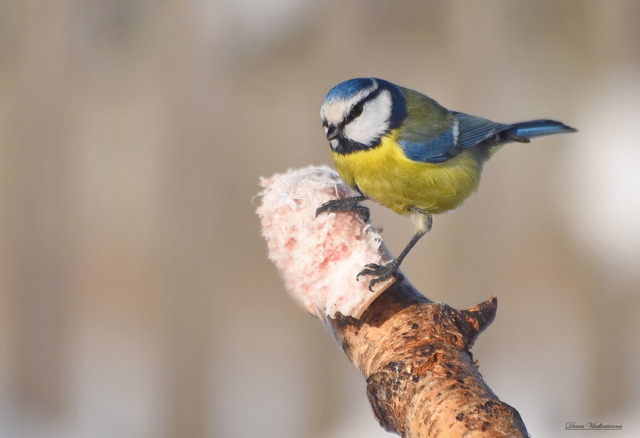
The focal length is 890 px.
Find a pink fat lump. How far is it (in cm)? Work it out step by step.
Position in the image: (320, 243)
Endpoints: (283, 175), (358, 317)
Size in pixels = √((358 - 283)² + (317 - 175)²) = 161 px
True size ≈ 6.0 cm
Depth = focal length × true size / size in pixels = 890 × 6.0 / 161 = 33.2 cm
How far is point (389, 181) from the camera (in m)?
0.38
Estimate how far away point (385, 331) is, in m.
0.31
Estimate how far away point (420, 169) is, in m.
0.38
